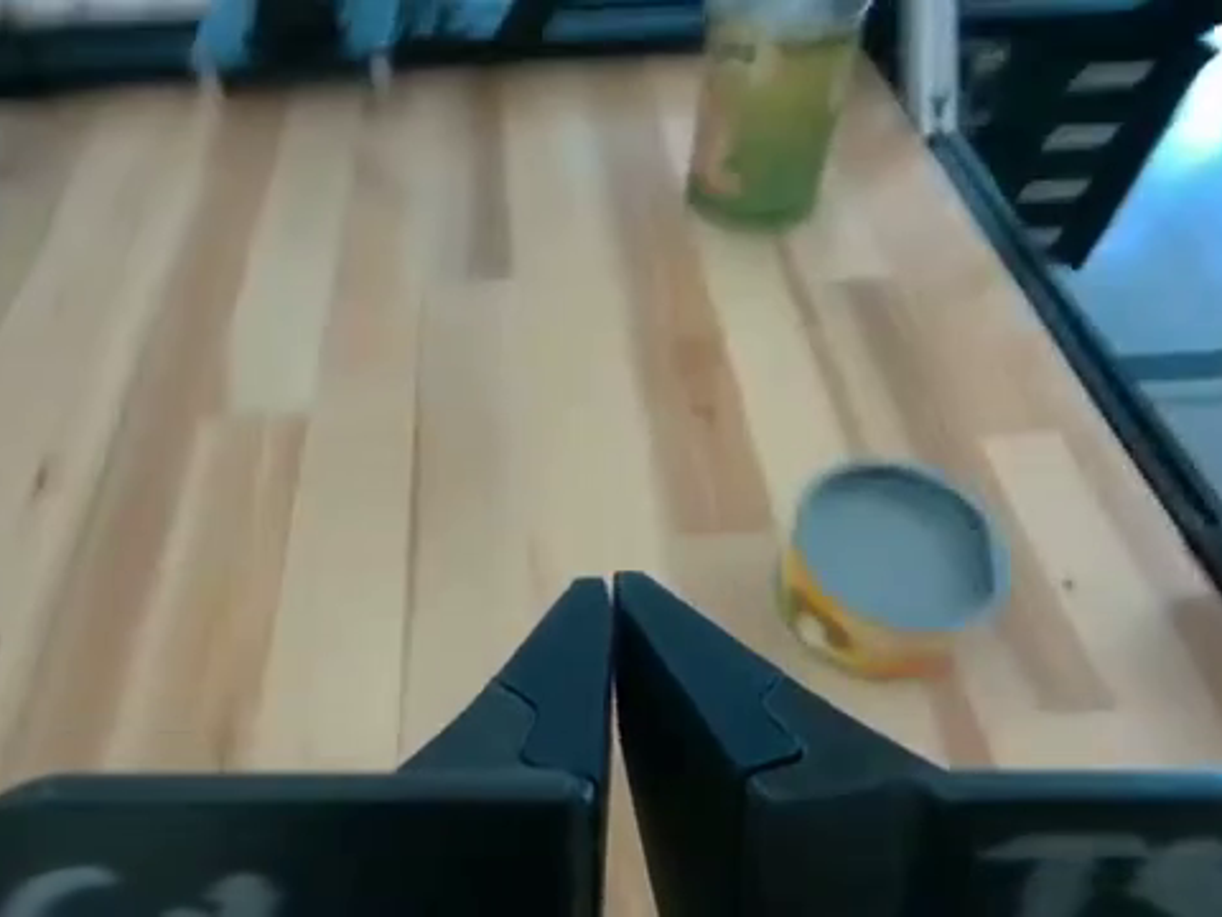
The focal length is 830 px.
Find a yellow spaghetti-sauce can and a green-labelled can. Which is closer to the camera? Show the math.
Yellow spaghetti-sauce can: at (892, 576), depth ~ 25.0 cm
Green-labelled can: at (780, 59), depth ~ 33.9 cm
Compare the depths: 25.0 < 33.9
Answer: yellow spaghetti-sauce can
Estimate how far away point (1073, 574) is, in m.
0.279
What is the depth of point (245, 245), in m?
0.412
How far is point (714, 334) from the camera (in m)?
0.359
